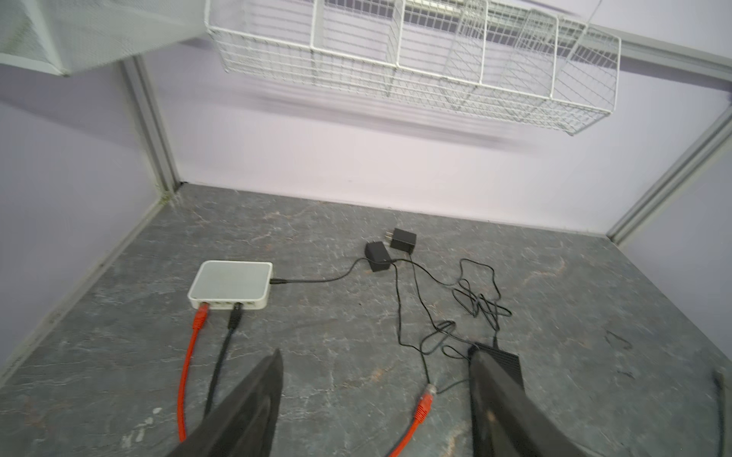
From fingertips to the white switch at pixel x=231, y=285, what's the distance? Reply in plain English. It measures 36cm.
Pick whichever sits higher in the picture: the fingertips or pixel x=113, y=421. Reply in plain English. In the picture, the fingertips appear higher than pixel x=113, y=421.
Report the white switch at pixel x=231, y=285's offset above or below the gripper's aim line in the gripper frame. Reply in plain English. You'd move 16cm down.
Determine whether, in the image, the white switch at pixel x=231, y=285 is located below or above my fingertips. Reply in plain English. The white switch at pixel x=231, y=285 appears above the fingertips in the image.
